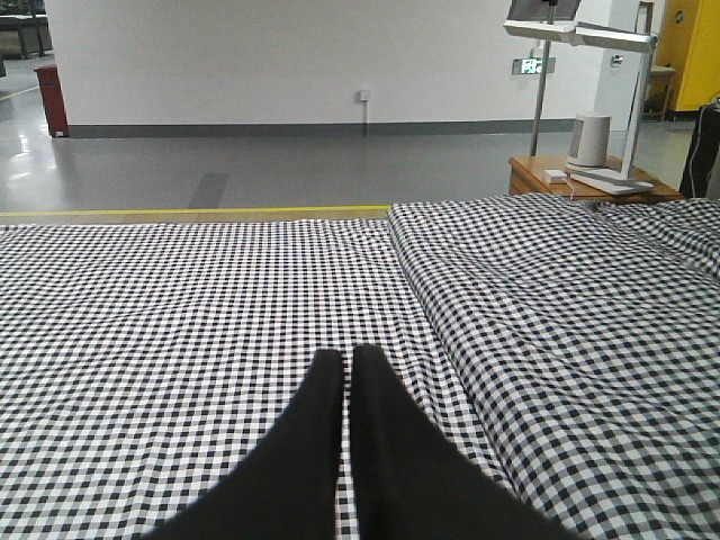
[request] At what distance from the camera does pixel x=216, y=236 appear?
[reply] 1.37 meters
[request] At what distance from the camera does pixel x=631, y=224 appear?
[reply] 1.34 meters
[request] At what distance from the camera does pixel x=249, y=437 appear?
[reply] 0.74 meters
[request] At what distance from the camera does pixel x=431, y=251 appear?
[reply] 1.16 meters
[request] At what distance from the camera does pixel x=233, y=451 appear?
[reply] 0.71 meters
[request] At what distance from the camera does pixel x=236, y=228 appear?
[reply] 1.42 meters
